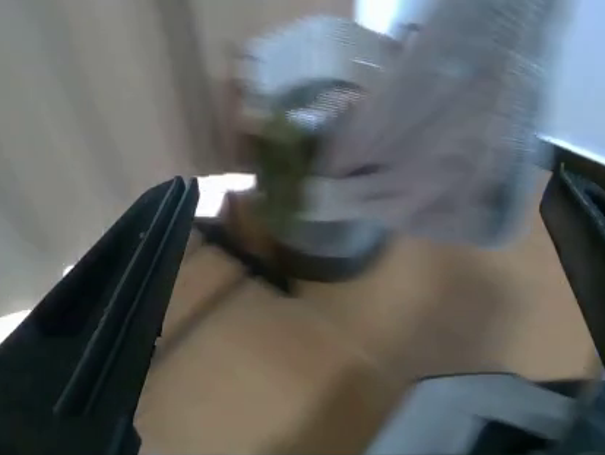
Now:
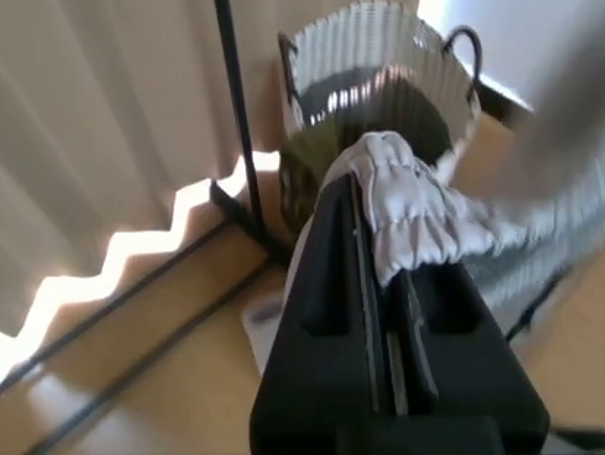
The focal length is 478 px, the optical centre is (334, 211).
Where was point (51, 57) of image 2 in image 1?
[6, 74]
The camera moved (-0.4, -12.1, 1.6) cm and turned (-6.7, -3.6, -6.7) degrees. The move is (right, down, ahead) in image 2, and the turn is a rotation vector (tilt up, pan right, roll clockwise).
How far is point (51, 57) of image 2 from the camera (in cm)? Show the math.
Same point in image 1: (6, 74)
Lens distortion: small
With the camera's turn undone = (6, 74) rotated by (6.7, 3.6, 6.7) degrees = (56, -18)
Parallax in y = -18 - 57 = -75 px
Pixels from centre = -18 - 211 = -229 px
Depth = (focal length * move down - pixels from centre * move ahead) / parallax = (478 * (-12.1) - (-229) * 1.6) / (-75) = (-5783.8 - (-366.4)) / (-75) = -5417.4 / (-75) = 72.2 cm
